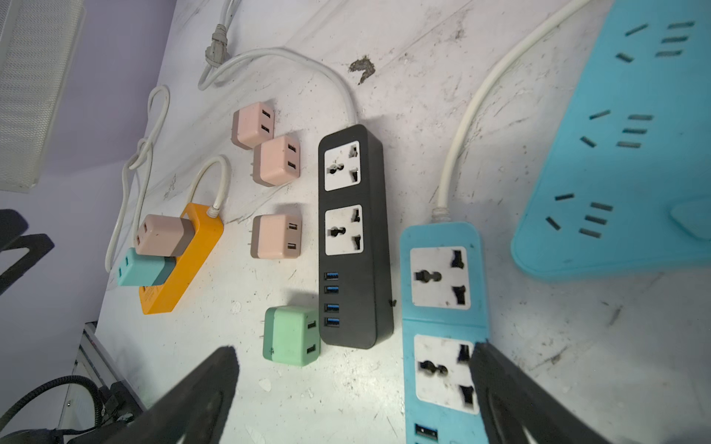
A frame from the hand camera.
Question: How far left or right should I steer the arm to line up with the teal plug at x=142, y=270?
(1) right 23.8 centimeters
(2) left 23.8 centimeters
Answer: 2

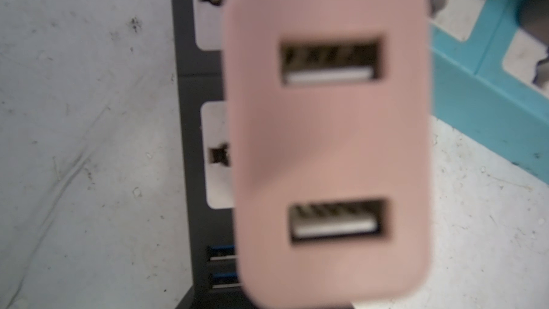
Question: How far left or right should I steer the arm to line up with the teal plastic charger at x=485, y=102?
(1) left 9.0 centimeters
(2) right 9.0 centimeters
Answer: 2

